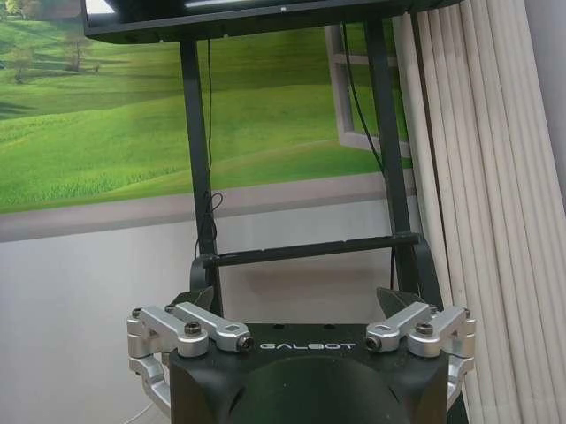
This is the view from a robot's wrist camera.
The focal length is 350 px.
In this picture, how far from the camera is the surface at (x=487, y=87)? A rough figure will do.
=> 929 millimeters.
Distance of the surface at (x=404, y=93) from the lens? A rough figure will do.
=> 1006 millimeters.
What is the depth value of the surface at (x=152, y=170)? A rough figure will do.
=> 1042 millimeters.
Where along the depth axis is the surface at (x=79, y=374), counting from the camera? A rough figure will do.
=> 1006 millimeters.
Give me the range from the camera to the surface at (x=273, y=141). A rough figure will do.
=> 1054 millimeters.
